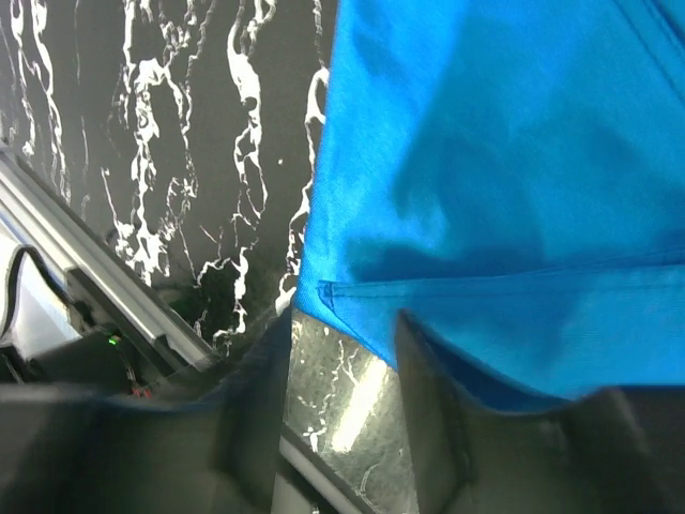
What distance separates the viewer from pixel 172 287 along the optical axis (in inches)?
11.45

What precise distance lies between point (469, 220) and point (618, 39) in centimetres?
6.3

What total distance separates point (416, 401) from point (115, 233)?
0.306 m

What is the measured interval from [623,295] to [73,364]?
0.343m

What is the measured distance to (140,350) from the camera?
1.068 feet

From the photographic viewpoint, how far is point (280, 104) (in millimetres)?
188

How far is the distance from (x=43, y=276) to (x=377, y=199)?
0.346 meters

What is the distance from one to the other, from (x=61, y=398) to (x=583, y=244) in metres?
0.131

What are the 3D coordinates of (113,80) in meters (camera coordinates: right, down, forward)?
(-0.149, -0.115, 0.265)

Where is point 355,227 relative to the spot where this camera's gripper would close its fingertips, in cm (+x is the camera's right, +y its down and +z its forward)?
(0.5, -3.3, 1.7)

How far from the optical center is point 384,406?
201 millimetres

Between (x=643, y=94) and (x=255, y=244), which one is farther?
(x=255, y=244)

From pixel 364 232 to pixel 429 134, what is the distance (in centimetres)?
4.4

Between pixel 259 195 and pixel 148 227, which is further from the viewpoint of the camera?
pixel 148 227

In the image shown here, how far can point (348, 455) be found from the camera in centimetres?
22.7

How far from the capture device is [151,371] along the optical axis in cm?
32.3

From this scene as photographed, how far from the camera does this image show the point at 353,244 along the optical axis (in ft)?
0.552

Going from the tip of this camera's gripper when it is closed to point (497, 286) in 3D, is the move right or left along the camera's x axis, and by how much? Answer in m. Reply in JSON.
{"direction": "right", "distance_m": 0.052}

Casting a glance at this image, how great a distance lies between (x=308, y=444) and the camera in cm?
24.6

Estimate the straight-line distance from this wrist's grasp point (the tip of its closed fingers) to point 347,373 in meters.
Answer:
0.071

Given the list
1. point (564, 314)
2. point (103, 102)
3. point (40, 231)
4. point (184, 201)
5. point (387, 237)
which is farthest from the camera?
point (40, 231)

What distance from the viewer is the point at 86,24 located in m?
0.266

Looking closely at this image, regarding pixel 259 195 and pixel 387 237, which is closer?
pixel 387 237

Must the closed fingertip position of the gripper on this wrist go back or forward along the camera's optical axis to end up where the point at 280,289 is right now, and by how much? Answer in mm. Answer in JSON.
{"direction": "forward", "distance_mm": 74}

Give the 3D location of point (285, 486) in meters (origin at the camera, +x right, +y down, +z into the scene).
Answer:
(-0.040, 0.147, 0.272)

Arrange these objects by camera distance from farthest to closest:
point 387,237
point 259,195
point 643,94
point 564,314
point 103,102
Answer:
point 103,102, point 259,195, point 387,237, point 564,314, point 643,94

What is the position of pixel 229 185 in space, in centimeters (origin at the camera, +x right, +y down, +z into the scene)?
(-6.3, -4.1, 22.5)
